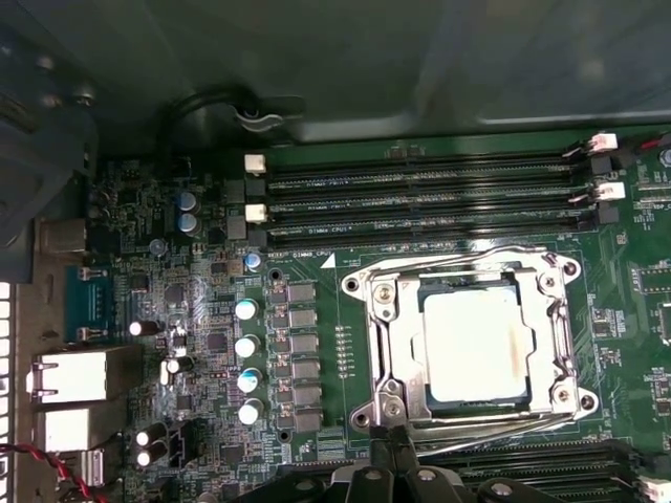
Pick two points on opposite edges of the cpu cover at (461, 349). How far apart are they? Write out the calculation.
Physical size ≈ 8.3 cm
Endpoints: (370, 359), (571, 338)
Size in the image = √((571 - 370)² + (359 - 338)²) = 202 px
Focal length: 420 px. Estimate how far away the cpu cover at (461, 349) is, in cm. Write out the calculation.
Depth = focal length × physical size / size in the image = 420 × 8.3 / 202 = 17.3 cm
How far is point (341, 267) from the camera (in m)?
0.18
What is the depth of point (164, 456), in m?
0.17
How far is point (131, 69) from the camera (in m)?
0.12
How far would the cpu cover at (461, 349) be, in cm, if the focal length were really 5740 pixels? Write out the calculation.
Depth = focal length × physical size / size in the image = 5740 × 8.3 / 202 = 235.9 cm
